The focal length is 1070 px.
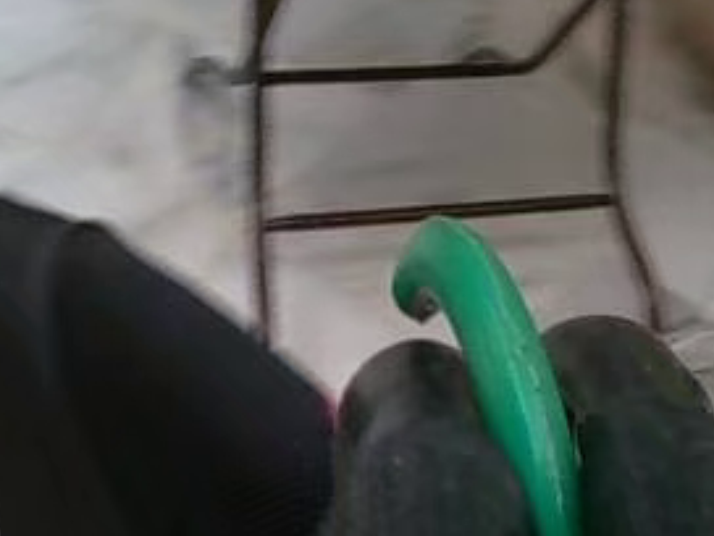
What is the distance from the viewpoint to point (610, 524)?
6.1 centimetres

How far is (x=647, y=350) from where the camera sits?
7.8 cm

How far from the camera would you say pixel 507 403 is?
7.0 centimetres

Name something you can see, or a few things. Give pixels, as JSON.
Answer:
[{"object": "green plastic hanger hook", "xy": [486, 356]}]

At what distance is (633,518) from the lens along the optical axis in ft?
0.197

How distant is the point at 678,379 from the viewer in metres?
0.075

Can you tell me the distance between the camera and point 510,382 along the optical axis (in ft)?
0.231

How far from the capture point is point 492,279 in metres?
0.080

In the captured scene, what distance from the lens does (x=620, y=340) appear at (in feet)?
0.261
